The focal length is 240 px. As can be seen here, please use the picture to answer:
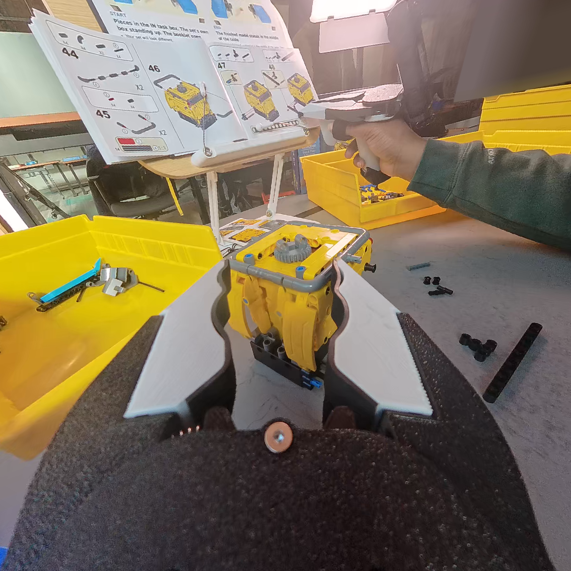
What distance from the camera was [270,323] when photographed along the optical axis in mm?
204

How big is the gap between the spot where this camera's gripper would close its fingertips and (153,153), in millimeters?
232

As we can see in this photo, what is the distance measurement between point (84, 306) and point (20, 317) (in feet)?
0.27

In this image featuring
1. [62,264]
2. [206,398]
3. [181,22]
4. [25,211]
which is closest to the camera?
[206,398]

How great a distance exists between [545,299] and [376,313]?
283mm

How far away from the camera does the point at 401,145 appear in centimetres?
32.6

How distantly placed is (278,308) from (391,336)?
3.80 inches

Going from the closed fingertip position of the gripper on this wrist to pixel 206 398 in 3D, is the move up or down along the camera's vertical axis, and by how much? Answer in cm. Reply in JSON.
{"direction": "down", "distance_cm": 4.5}

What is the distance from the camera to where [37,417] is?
149mm

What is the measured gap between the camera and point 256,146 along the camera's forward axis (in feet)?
1.11

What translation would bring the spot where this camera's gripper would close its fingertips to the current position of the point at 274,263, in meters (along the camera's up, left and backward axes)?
(0.003, 0.009, -0.034)

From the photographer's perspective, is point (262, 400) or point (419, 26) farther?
point (419, 26)

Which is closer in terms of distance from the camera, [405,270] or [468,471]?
[468,471]

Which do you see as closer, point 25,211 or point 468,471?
point 468,471

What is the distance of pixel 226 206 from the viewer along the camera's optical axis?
2356 mm

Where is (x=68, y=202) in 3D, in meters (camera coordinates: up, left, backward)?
(1.280, 3.353, -3.703)

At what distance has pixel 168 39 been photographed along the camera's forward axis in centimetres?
29.3

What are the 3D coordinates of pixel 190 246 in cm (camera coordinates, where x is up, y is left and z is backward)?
(4.6, 11.4, -28.6)

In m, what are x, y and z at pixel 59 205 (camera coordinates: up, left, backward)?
(1.191, 3.363, -3.572)

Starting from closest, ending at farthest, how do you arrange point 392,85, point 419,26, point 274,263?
point 274,263 → point 419,26 → point 392,85

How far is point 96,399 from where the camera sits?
6.3 centimetres

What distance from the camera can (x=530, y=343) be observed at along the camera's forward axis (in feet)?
0.66

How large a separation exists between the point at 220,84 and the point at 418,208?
0.36m

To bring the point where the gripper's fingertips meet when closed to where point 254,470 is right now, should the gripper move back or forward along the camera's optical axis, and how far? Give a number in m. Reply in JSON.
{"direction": "back", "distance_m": 0.106}

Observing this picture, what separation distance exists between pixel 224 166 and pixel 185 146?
0.06 m

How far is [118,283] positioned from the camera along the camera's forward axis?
0.35 m

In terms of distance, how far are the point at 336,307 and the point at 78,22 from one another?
38.9 centimetres
